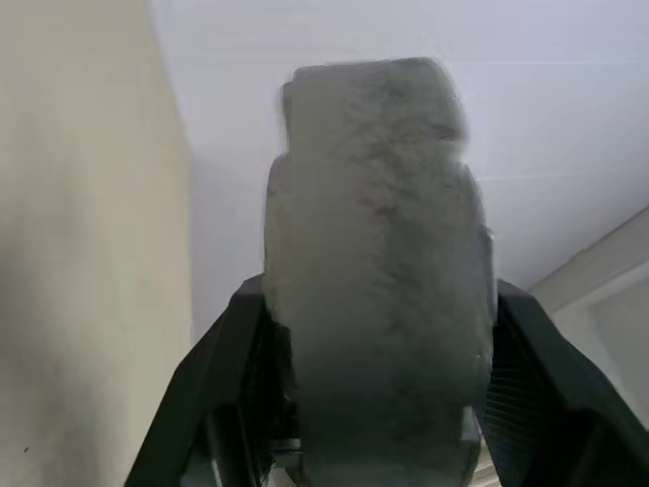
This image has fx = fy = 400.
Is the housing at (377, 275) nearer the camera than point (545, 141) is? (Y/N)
Y.
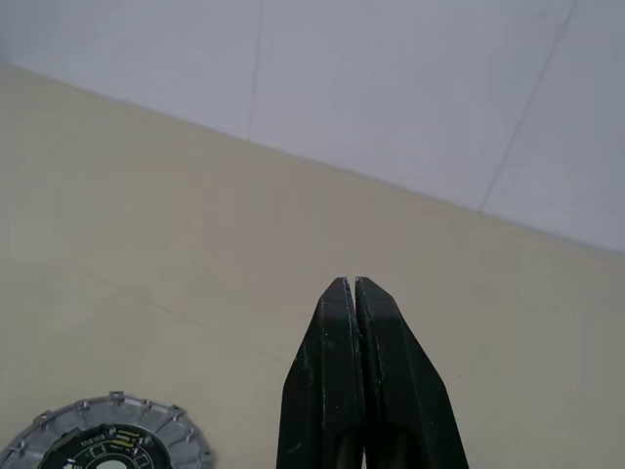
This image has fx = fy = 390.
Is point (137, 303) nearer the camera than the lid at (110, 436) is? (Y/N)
N.
